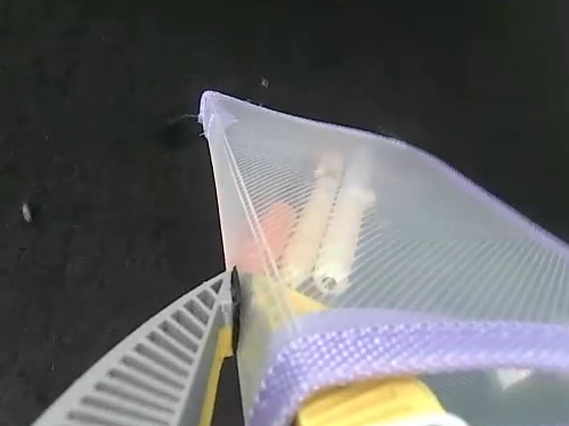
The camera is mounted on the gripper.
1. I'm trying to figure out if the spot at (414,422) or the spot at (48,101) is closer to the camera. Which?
The spot at (414,422), by the look of it.
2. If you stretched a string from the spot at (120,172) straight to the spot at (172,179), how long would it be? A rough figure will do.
Approximately 27 mm.
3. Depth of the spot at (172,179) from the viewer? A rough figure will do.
Looks like 280 mm.
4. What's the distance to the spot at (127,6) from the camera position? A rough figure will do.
Approximately 281 mm.
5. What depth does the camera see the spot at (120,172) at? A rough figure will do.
Close to 276 mm.
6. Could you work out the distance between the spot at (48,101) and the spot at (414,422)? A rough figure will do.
257 mm
